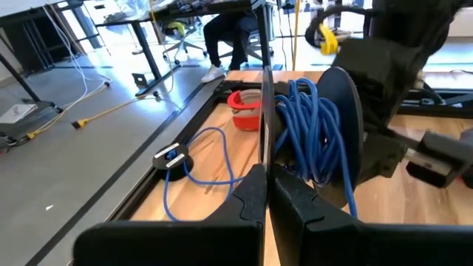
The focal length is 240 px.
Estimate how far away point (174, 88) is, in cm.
291.1
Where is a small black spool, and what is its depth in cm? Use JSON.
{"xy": [165, 163], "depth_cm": 42.9}
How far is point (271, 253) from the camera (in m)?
0.306
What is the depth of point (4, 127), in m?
2.537
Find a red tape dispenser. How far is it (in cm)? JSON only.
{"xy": [239, 103], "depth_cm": 52.6}
